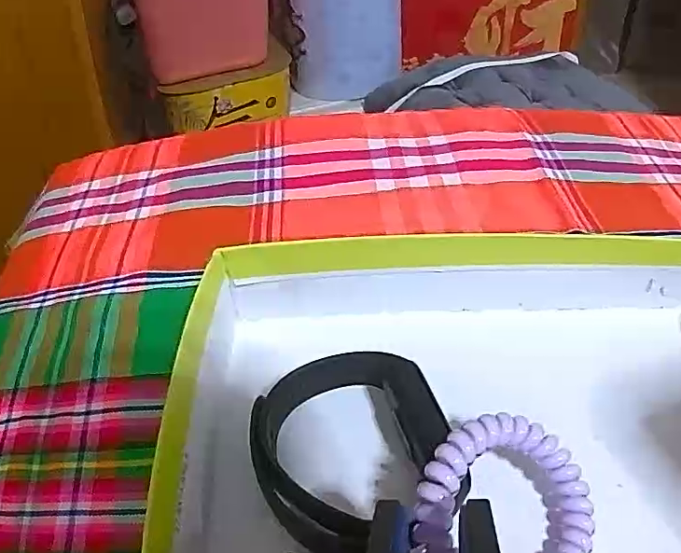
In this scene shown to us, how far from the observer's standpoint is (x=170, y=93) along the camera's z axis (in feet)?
2.60

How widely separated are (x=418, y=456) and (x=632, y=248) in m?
0.11

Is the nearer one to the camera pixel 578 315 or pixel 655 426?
pixel 655 426

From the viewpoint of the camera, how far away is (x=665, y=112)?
1.48 m

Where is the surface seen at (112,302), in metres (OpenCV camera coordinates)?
(-0.093, 0.008, 0.221)

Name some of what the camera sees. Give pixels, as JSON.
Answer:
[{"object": "black band", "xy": [295, 423]}, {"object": "lilac spiral hair tie", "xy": [561, 471]}]

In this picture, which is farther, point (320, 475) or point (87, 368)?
point (87, 368)

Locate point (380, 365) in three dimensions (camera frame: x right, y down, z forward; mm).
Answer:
(12, 26, 167)

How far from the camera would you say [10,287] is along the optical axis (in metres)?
0.24

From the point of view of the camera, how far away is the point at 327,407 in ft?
0.57

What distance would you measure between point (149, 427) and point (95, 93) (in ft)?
1.61

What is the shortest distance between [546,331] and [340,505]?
9.5 cm

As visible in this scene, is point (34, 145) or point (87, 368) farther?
point (34, 145)

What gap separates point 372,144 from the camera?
0.960 feet

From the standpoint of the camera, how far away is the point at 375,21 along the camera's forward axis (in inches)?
34.28

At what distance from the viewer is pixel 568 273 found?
0.628 ft

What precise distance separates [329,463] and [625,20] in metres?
1.85

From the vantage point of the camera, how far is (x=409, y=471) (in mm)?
157
